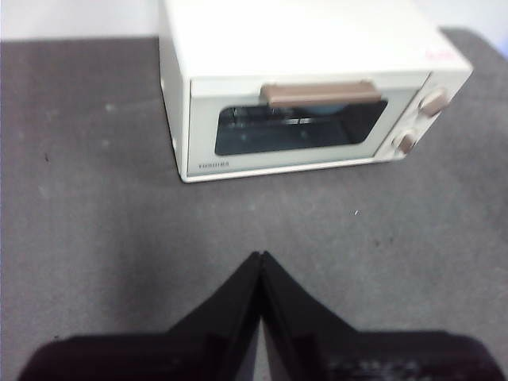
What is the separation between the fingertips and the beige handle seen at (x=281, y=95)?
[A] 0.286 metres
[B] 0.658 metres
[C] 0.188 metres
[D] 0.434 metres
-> [A]
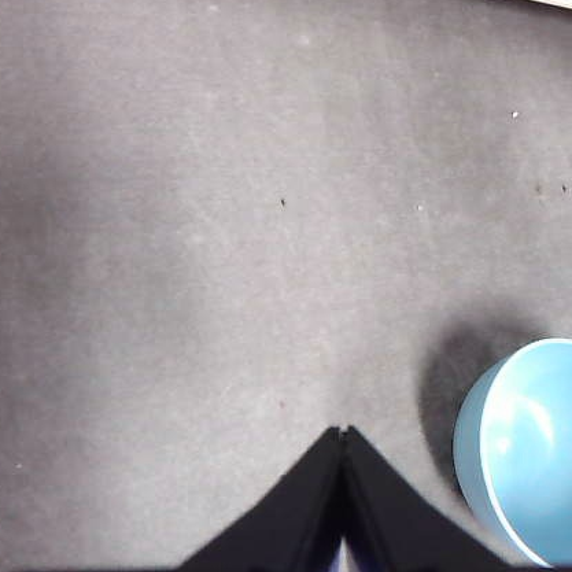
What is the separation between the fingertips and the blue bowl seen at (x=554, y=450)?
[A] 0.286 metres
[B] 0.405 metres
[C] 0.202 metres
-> [A]
